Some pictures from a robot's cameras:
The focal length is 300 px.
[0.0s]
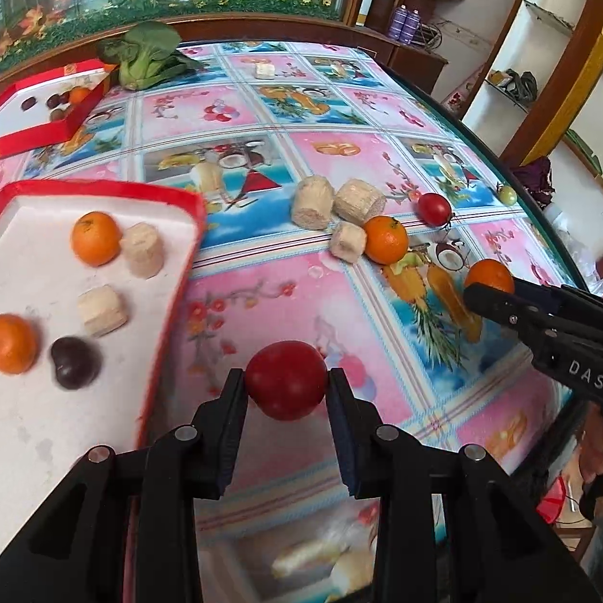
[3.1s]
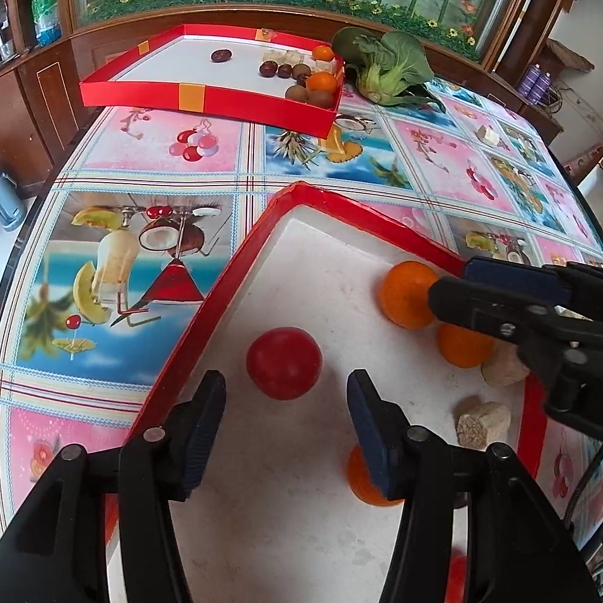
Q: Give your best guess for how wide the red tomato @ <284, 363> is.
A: 1.2 inches
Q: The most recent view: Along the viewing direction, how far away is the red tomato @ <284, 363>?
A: 4.6 inches
